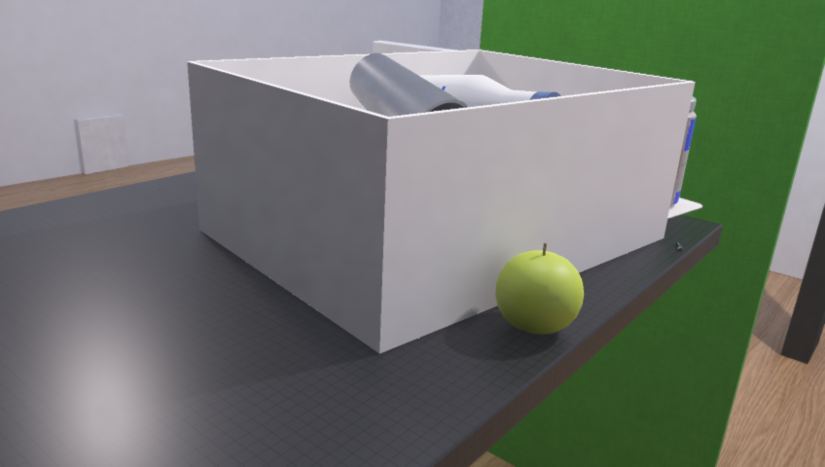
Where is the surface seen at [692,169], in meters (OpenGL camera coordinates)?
(0.481, 0.110, -1.125)

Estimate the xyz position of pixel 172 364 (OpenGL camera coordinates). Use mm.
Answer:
(-164, -90, -448)

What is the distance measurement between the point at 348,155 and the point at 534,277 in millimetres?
162

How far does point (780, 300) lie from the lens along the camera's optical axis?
2492mm

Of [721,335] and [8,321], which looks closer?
[8,321]

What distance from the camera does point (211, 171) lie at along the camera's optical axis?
0.626m

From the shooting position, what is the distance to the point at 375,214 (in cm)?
44.1

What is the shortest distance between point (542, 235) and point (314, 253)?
196 millimetres

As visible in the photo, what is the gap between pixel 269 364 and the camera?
453 millimetres

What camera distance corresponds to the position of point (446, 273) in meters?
0.493

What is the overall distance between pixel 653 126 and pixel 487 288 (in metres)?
0.247

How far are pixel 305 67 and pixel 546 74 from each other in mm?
290

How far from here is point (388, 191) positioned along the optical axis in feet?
1.407

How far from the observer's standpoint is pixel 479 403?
423mm

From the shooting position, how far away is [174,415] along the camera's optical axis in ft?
1.300

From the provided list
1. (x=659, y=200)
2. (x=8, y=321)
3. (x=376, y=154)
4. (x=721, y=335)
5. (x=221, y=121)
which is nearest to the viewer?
(x=376, y=154)

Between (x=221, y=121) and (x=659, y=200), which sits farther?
(x=659, y=200)

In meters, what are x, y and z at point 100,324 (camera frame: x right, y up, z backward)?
(-0.235, -0.068, -0.493)

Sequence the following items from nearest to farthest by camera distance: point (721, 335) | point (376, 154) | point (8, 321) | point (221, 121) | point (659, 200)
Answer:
point (376, 154) < point (8, 321) < point (221, 121) < point (659, 200) < point (721, 335)

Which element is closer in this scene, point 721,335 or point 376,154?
point 376,154

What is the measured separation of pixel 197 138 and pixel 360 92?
169mm

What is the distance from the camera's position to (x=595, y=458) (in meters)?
1.403

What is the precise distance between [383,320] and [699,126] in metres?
0.846
